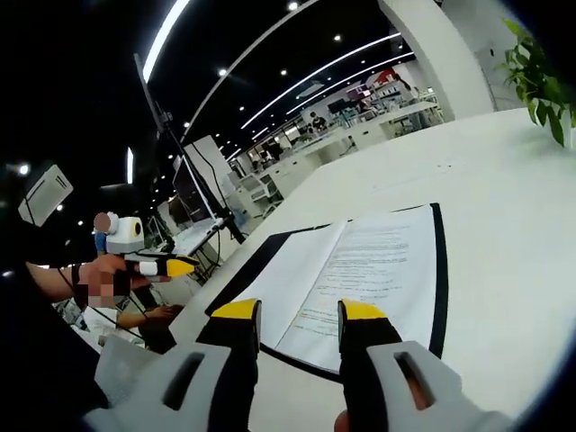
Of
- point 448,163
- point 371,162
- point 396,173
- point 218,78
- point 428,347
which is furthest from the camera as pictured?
point 218,78

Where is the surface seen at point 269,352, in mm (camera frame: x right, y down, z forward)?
(-37, 188, 222)

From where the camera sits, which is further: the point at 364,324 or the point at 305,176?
the point at 305,176

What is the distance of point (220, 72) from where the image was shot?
2180mm

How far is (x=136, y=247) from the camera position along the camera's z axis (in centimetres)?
25.3

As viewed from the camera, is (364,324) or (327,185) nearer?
(364,324)

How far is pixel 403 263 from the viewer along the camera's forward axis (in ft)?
0.75

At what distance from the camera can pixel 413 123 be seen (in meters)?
3.54

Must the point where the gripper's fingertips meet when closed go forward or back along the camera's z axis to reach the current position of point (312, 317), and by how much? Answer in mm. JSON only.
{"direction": "forward", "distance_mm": 111}

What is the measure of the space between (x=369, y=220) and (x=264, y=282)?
0.25 m

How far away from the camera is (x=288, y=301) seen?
0.962 ft

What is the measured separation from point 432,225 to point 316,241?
0.805 feet

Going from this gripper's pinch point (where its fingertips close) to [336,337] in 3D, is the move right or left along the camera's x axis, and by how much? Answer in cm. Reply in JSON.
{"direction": "right", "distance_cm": 4.3}

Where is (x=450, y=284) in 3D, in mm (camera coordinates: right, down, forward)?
(182, 76, 159)

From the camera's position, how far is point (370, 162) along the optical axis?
725mm

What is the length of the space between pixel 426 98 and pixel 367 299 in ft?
17.82

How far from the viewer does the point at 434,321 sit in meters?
0.14

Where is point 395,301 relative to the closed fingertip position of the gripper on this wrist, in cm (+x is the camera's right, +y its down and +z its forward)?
(11.2, 3.3, 6.0)

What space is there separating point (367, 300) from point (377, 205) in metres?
0.26

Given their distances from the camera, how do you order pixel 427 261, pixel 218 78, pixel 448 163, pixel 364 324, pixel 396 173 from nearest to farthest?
pixel 364 324, pixel 427 261, pixel 448 163, pixel 396 173, pixel 218 78

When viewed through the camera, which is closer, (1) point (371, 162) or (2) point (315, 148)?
(1) point (371, 162)

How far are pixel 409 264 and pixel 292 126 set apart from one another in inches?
233.00

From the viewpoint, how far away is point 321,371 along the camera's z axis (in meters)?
0.16

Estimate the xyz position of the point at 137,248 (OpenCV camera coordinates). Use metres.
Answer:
(-0.290, 0.052, 0.256)

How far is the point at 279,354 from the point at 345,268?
164 millimetres

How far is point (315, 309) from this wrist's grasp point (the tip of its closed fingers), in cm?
14.0

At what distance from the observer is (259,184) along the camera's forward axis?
3.30 metres
